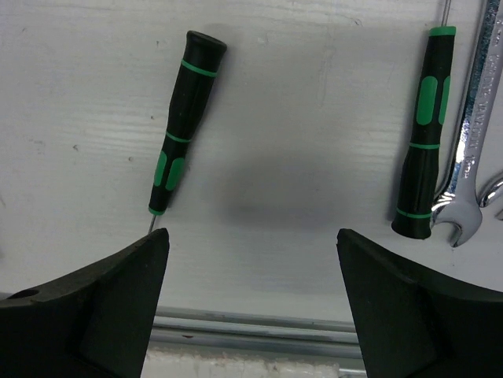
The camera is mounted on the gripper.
the screwdriver at column 205, row 51 ahead of fingertips along the gripper's axis: 5.1 cm
end effector tip to the silver wrench at column 457, row 208 distance: 11.1 cm
lateral correction for the screwdriver at column 205, row 51: Left
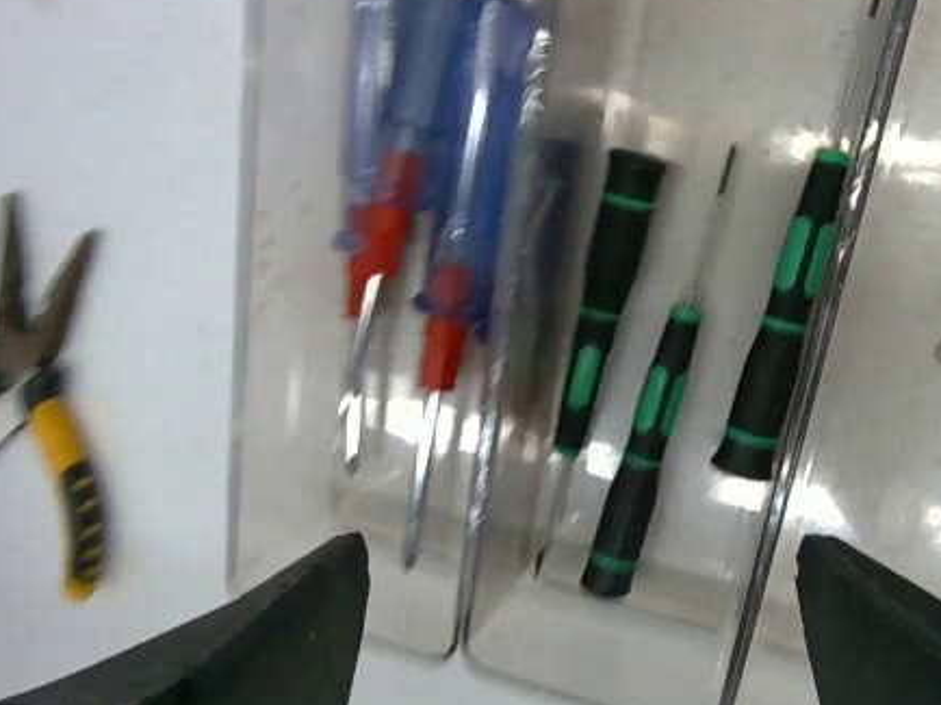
the black-and-green screwdriver at column 634, row 178 ahead of fingertips along the gripper's axis: 15.4 cm
lateral correction for the black-and-green screwdriver at column 634, row 178: Right
